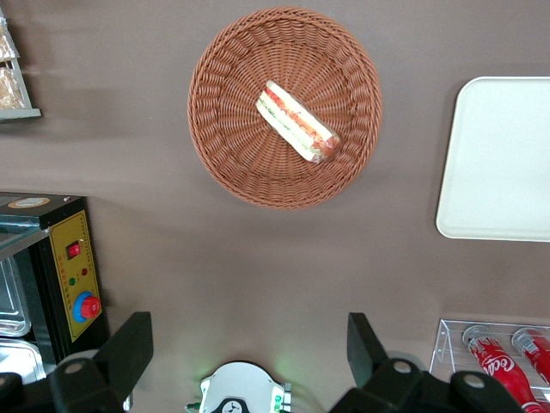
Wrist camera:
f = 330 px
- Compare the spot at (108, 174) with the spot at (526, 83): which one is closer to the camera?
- the spot at (526, 83)
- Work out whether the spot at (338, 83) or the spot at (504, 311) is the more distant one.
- the spot at (504, 311)
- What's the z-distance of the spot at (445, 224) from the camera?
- approx. 587 millimeters
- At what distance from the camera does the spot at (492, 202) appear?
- approx. 568 millimeters
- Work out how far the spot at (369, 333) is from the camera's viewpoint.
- approx. 127 millimeters
